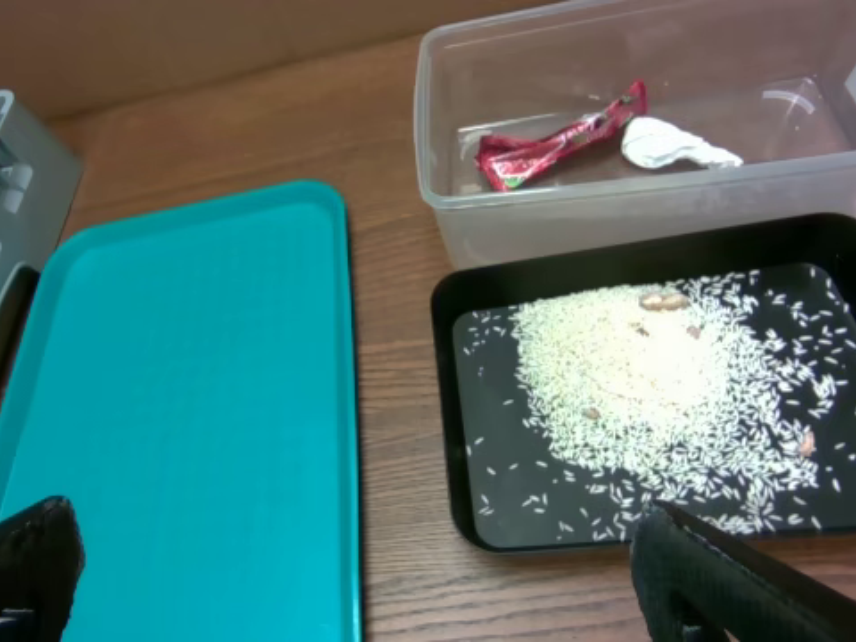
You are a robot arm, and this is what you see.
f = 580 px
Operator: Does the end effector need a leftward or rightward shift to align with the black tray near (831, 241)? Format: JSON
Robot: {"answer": "right"}
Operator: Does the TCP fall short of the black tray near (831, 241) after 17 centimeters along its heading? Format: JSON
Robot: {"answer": true}
